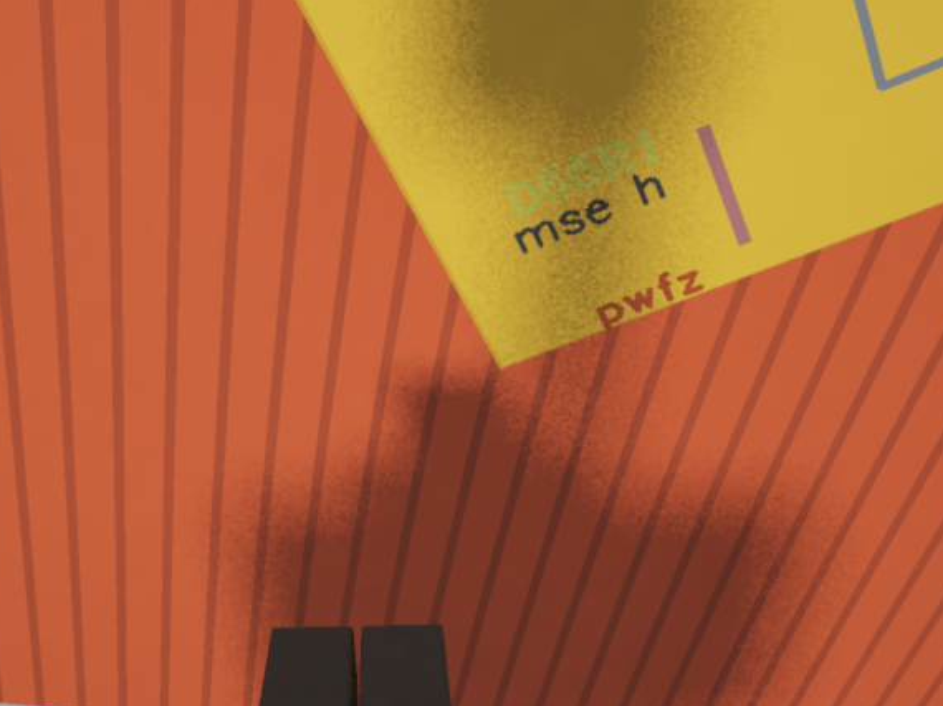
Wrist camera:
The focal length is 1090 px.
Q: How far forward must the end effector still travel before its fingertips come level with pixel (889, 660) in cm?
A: 8.9
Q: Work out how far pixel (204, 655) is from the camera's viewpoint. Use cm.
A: 26.8
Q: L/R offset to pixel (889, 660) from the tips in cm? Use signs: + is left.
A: -12.3
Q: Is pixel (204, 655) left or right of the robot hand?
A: left
